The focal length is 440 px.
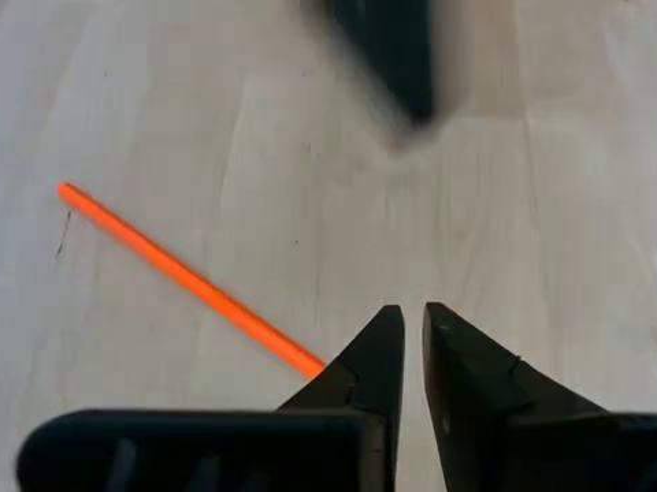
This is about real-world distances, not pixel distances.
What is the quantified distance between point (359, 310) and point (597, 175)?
0.423 ft

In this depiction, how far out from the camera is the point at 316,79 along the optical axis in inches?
9.07

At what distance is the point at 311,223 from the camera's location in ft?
0.651

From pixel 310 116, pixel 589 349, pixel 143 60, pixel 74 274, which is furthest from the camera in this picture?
pixel 143 60

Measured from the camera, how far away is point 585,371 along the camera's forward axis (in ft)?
0.537

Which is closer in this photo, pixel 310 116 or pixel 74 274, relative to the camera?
pixel 74 274

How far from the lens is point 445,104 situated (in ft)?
0.718

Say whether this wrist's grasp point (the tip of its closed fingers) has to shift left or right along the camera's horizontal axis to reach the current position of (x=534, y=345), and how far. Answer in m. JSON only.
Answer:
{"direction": "right", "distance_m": 0.062}

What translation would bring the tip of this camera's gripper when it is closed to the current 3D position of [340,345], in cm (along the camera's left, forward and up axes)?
(1.5, 6.8, -1.9)

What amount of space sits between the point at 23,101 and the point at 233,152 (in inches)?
4.50

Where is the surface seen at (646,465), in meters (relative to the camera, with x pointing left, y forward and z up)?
(-0.026, 0.033, -0.018)

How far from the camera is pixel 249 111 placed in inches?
8.87

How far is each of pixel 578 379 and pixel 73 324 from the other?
203mm

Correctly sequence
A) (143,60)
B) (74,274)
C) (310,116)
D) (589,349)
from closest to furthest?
(589,349), (74,274), (310,116), (143,60)

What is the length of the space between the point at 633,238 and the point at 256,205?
0.168 m

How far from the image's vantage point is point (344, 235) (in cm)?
19.5

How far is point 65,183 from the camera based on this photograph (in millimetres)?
214

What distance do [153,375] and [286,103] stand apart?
0.457 ft

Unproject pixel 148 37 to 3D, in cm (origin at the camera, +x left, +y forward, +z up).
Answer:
(9.7, 25.0, 11.4)

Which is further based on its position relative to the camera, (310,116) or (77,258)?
(310,116)

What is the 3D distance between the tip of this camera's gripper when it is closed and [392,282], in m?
0.077

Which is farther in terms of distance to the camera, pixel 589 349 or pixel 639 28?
pixel 639 28

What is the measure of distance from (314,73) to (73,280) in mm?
149

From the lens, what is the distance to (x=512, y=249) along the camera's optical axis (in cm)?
18.6

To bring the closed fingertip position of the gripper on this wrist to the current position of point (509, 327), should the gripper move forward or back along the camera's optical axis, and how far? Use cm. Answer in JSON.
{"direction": "forward", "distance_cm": 6.5}

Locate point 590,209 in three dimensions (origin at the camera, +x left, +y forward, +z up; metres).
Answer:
(-0.119, 0.190, 0.017)

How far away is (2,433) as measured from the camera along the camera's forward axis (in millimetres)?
174
